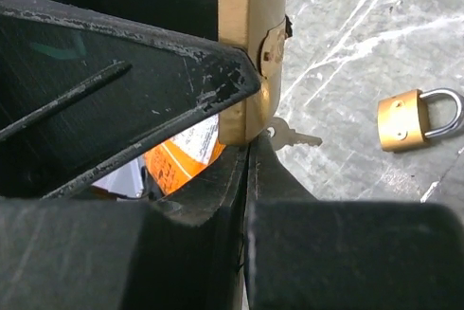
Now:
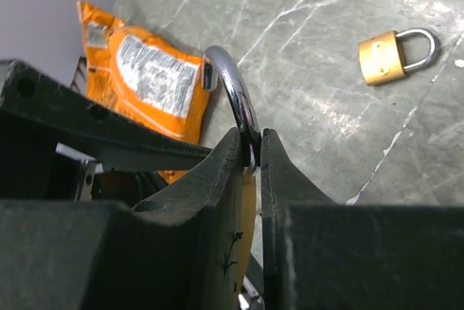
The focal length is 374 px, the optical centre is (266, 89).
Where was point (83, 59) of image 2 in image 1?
hidden
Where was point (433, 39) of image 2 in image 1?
[461, 102]
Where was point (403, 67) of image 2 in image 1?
[424, 133]
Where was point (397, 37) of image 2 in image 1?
[420, 97]
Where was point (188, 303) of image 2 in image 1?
on the gripper
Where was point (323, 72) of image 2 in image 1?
[342, 131]
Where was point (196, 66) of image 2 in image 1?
hidden
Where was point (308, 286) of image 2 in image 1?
on the gripper
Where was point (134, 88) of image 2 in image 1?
hidden
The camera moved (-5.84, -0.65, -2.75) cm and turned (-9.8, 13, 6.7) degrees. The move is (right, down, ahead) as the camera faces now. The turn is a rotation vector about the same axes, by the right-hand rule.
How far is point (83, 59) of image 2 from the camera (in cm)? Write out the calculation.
In image 1: hidden, so can't triangulate
Depth by eye: about 67.3 cm
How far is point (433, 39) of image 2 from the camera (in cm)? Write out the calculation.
In image 1: (461, 102)
Lens distortion: small
Corrected for the turn = (461, 102) rotated by (9.8, -13, -6.7) degrees = (361, 23)
Shift in x = 361 - 433 = -72 px
Pixels from centre = 361 - 266 = 95 px
Depth = (focal length * move right - pixels from centre * move ahead) / shift = (374 * (-5.84) - 95 * (-2.75)) / (-72) = (-2184.16 - (-261.25)) / (-72) = -1922.91 / (-72) = 26.7 cm
